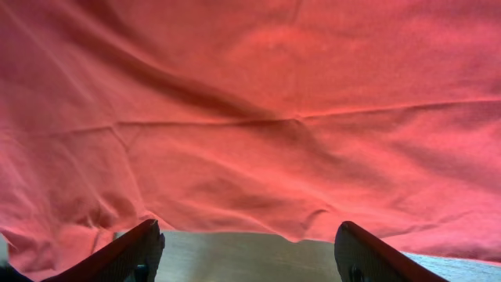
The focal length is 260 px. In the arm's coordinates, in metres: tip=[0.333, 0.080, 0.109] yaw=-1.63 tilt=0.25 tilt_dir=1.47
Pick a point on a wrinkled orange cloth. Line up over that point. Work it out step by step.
Wrinkled orange cloth: pixel (280, 117)
Going straight down, the gripper lands at: (286, 126)
Error right in the picture ~ -0.005 m
Error up in the picture ~ 0.007 m
Picture right, in the arm's axes = (cos(yaw), sin(yaw)) = (cos(-1.63), sin(-1.63)) = (-0.059, -0.998)
Picture up, in the arm's axes = (-sin(yaw), cos(yaw)) = (0.998, -0.059)
Move = error right * picture right + error up * picture up = -0.005 * (-0.059, -0.998) + 0.007 * (0.998, -0.059) = (0.007, 0.005) m
New position = tip + move = (0.333, 0.080) + (0.007, 0.005) = (0.340, 0.085) m
Length of the move = sqrt(0.007**2 + 0.005**2) = 0.009 m
Lined up already (within 0.02 m)? 0.009 < 0.02, so yes
